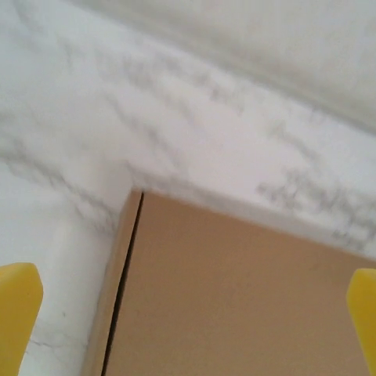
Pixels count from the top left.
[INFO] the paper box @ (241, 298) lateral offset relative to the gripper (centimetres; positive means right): 3.5
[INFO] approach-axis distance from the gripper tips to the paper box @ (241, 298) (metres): 0.097
